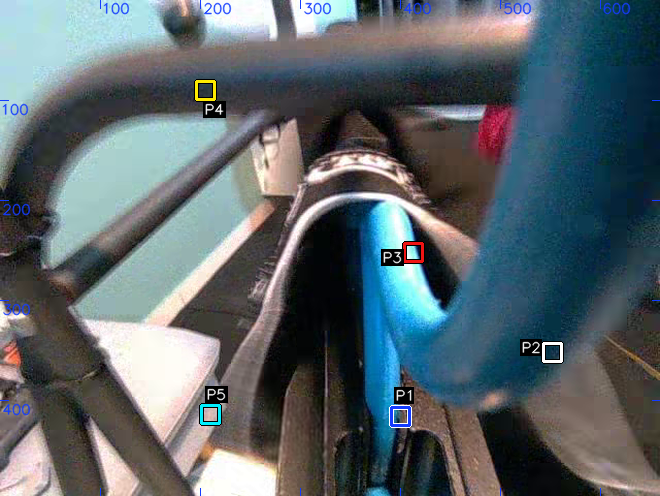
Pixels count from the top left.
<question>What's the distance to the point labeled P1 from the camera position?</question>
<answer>6.6 cm</answer>
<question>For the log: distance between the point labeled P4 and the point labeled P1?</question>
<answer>5.8 cm</answer>
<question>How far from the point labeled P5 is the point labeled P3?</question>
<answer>91.2 cm</answer>
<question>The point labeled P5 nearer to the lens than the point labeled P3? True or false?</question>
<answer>false</answer>
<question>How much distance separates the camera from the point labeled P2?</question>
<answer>5.5 cm</answer>
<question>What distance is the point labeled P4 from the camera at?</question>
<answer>6.0 cm</answer>
